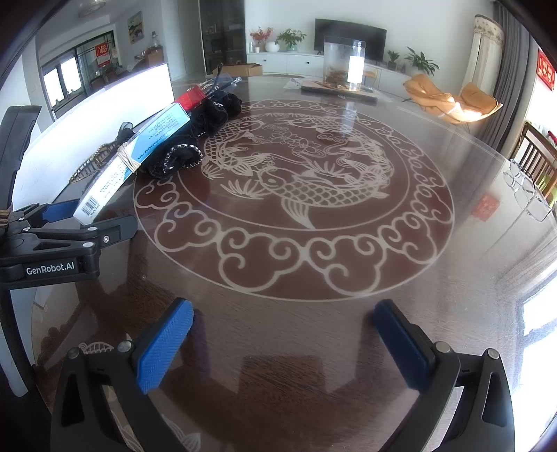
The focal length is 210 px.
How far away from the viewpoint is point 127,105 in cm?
25.1

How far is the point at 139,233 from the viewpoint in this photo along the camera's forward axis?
0.145 meters

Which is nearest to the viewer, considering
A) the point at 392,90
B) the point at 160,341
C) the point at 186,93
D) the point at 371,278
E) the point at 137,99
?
the point at 160,341

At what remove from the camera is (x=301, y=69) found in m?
2.097

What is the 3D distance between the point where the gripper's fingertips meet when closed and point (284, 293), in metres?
0.011

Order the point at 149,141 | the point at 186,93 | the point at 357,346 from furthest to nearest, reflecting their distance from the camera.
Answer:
the point at 186,93, the point at 149,141, the point at 357,346

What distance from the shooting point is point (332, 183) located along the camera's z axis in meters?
0.176

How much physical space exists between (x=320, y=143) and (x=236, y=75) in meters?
2.901

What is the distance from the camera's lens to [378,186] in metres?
0.176

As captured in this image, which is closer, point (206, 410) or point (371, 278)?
point (206, 410)

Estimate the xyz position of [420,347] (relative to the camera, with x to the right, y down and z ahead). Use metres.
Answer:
(0.053, 0.042, 0.062)

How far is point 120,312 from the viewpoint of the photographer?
0.350 ft

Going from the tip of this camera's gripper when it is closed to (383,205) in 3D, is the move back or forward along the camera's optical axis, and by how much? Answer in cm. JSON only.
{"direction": "forward", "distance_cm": 3.3}

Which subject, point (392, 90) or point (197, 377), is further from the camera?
point (392, 90)

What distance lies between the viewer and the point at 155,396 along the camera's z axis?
7.9 centimetres

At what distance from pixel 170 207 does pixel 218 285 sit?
8.6 cm

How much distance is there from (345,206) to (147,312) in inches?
6.28

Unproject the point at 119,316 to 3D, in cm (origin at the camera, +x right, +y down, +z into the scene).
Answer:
(-10.8, 5.1, 10.5)

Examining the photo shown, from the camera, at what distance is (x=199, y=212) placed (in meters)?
0.157

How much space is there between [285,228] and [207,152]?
0.135 meters

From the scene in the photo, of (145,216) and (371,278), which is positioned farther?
(145,216)

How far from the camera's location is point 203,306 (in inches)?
4.48

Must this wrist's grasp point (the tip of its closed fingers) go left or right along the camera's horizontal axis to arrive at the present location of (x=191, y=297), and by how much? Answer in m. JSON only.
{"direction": "left", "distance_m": 0.055}

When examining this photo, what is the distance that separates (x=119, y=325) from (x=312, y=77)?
297.8cm

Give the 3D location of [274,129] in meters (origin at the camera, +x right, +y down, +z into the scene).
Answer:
(-0.009, -0.134, 0.238)

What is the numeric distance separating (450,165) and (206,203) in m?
0.307

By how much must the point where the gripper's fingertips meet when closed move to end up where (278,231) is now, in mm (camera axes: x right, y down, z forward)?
(-4, -42, 16)
